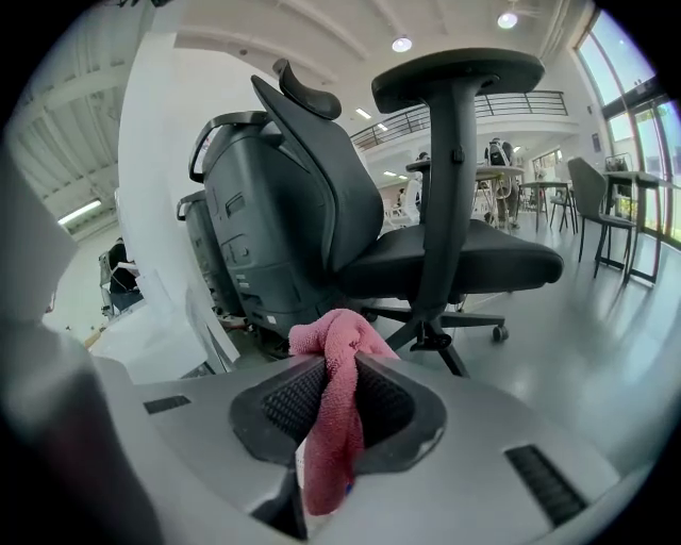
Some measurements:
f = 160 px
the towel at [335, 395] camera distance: 8.9 cm
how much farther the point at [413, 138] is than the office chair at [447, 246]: 358.9 cm
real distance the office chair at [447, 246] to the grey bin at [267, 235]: 49.3 cm
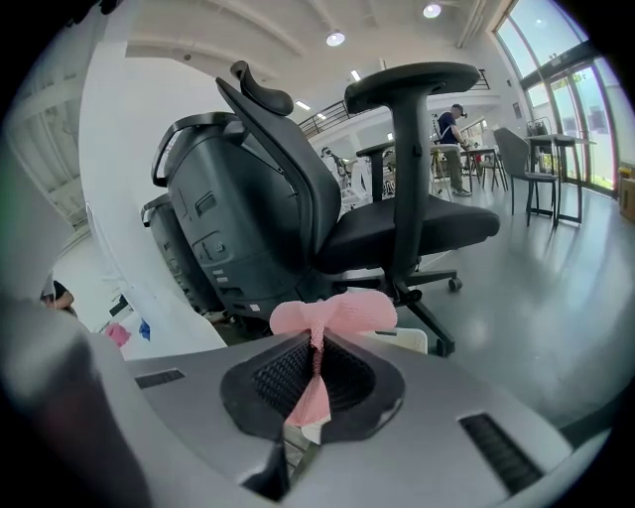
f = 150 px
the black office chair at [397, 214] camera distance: 24.5 cm
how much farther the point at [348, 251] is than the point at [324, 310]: 23.2 cm
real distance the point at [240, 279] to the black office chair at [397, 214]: 57.8 cm
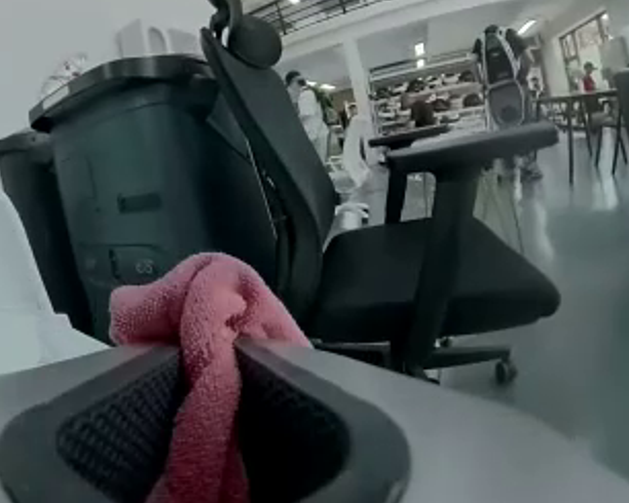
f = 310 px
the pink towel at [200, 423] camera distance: 9.5 cm
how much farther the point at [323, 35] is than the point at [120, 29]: 329.0 cm
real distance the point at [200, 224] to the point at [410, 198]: 74.9 cm
